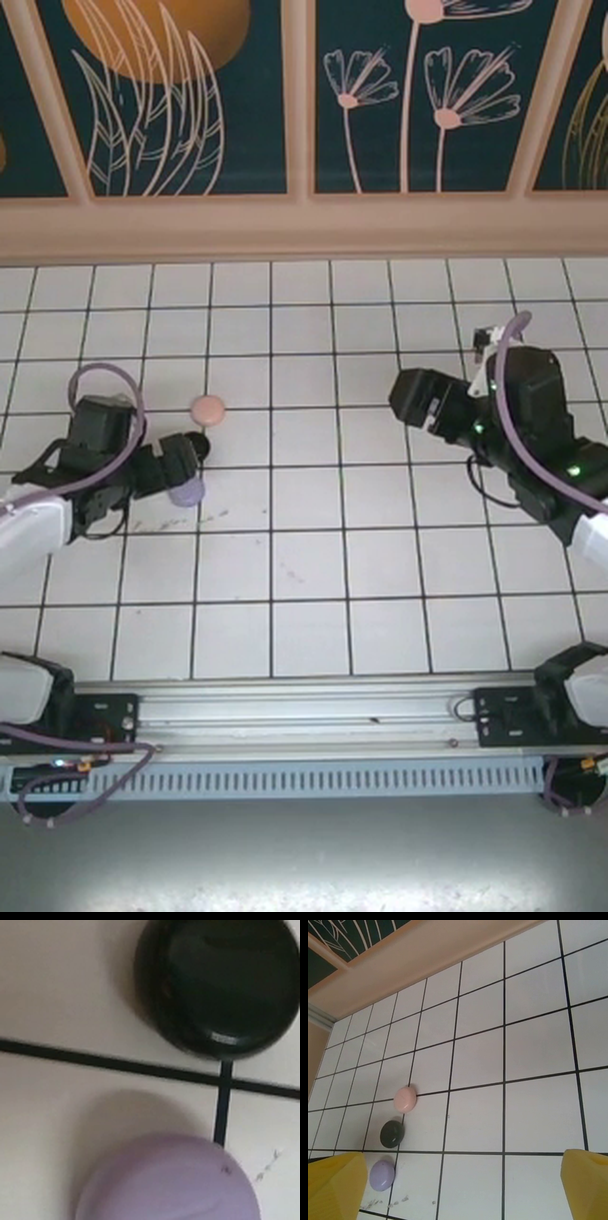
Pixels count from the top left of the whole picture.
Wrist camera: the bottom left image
Operator: Depth reading at point column 112, row 1216? Spell it out.
Robot: fifteen centimetres
Operator: What depth would a depth sensor at the camera report for the glossy black charging case at column 222, row 972? Spell it out.
Robot: sixteen centimetres
Operator: Estimate the camera's range to point column 25, row 1097. Spell it out.
Robot: fifteen centimetres
Operator: How far is point column 128, row 1121 from where the picture was taken? Spell it out.
Robot: seventeen centimetres
Operator: Say how far point column 77, row 1115 is from the glossy black charging case at column 222, row 972. Spell it out.
Robot: five centimetres
Operator: If you stretched a string from point column 25, row 1097 straight to point column 82, row 1217, how long would it be? Spell it out.
Robot: three centimetres
Operator: Where along the depth axis is point column 82, row 1217, counting from the camera? Spell it out.
Robot: fifteen centimetres
Operator: What's the range from the camera to point column 52, row 1113? Spell it out.
Robot: sixteen centimetres
